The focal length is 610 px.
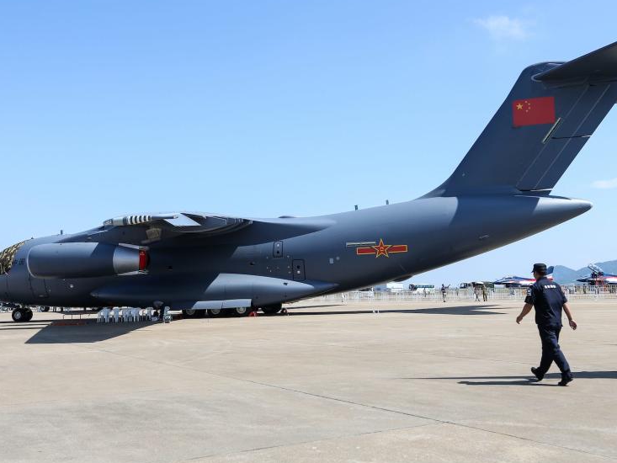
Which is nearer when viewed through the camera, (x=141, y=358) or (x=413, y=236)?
(x=141, y=358)

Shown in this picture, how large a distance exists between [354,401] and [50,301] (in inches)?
846

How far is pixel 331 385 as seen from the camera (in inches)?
285

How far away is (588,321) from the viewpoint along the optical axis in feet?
56.1

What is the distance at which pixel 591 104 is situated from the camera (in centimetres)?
1978

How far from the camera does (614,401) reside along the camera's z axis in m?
5.89

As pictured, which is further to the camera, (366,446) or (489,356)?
(489,356)

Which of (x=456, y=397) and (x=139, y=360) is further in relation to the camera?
(x=139, y=360)

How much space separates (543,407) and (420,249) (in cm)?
1583

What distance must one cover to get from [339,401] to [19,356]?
8.04m

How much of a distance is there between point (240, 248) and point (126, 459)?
18732 mm

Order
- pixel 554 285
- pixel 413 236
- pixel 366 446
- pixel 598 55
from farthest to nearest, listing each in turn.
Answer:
pixel 413 236
pixel 598 55
pixel 554 285
pixel 366 446

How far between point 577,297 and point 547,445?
42849 millimetres

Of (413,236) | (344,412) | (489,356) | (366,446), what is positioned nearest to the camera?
(366,446)

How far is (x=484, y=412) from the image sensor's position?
5.52m

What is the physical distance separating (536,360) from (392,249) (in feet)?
41.2

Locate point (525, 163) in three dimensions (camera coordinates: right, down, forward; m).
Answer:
(7.36, -2.29, 20.79)

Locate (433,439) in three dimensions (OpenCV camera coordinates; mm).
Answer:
(936, 1559, 4617)

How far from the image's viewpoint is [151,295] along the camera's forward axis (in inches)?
901

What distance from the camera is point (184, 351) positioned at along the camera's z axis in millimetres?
11772

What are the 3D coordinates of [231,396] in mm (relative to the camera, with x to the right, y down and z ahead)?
(-850, 1815, 6734)

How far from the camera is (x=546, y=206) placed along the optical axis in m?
20.4

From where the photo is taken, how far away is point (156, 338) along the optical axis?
586 inches
